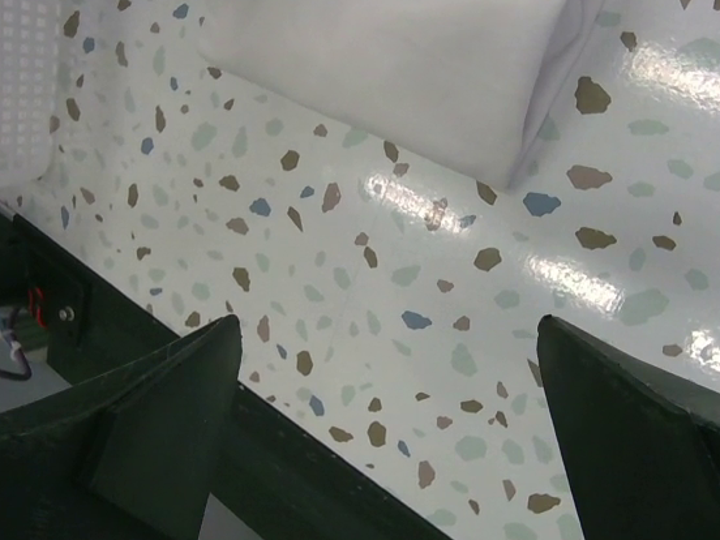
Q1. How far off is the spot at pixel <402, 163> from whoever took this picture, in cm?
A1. It's roughly 29.8 cm from the lens.

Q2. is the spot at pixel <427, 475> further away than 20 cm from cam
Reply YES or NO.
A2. YES

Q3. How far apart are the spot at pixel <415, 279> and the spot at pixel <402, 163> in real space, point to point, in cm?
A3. roughly 6.9 cm

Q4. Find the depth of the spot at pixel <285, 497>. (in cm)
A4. Approximately 39.8 cm.

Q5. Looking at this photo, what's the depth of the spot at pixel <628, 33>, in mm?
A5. I'd say 226 mm.

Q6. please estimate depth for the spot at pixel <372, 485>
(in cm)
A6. Roughly 35.4 cm.

